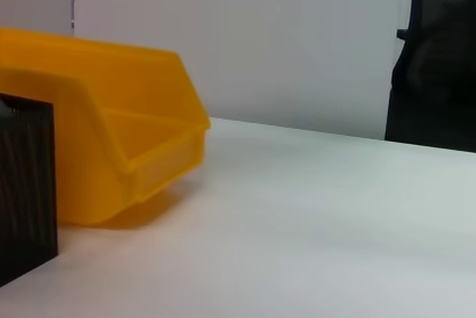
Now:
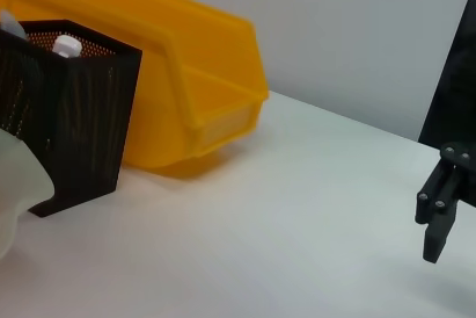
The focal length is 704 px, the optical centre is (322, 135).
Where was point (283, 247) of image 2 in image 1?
[244, 278]
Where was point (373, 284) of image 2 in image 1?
[345, 297]
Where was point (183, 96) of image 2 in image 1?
[110, 142]
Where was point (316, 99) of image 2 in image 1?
[273, 117]
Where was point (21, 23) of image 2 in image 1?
out of view
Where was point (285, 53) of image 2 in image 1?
[232, 78]
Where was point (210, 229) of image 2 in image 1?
[164, 274]
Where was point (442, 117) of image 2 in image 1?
[420, 111]
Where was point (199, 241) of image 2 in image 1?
[153, 290]
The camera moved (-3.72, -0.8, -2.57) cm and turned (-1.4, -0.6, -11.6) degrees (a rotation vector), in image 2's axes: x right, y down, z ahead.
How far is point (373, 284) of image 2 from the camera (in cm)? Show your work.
In image 1: (345, 297)
Lens distortion: small
With the camera's turn undone = (345, 297) rotated by (1.4, 0.6, 11.6) degrees = (321, 281)
Disparity in x = 321 - 373 = -52 px
Pixels from centre = 321 - 322 = -1 px
Depth = (focal length · move right - pixels from centre · move ahead) / disparity = (704 · (-3.72) - (-1) · (-2.57)) / (-52) = (-2618.88 - 2.57) / (-52) = -2621.45 / (-52) = 50.4 cm
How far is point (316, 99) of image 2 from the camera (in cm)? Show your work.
In image 1: (273, 117)
Lens distortion: small
With the camera's turn undone = (273, 117) rotated by (1.4, 0.6, 11.6) degrees = (287, 91)
Disparity in x = 287 - 316 = -29 px
Pixels from centre = 287 - 322 = -35 px
Depth = (focal length · move right - pixels from centre · move ahead) / disparity = (704 · (-3.72) - (-35) · (-2.57)) / (-29) = (-2618.88 - 89.95) / (-29) = -2708.83 / (-29) = 93.4 cm
